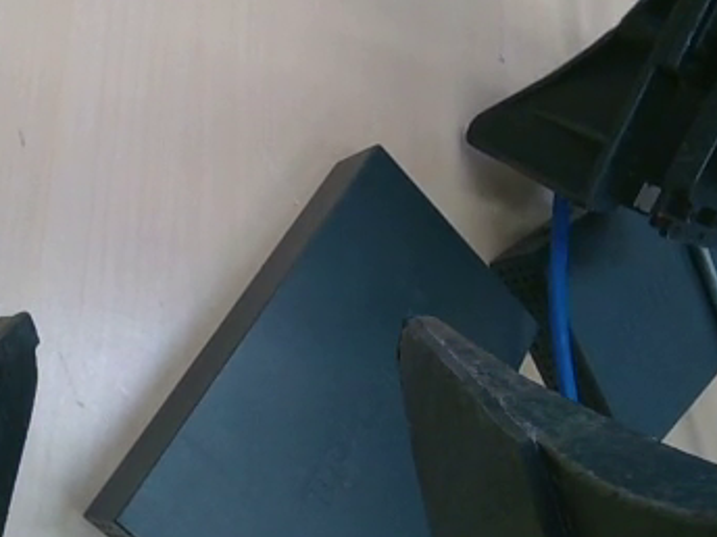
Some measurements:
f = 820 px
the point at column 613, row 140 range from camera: 284 mm.
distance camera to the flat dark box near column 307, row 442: 253 mm.
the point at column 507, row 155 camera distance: 327 mm.
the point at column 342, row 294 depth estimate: 272 mm.
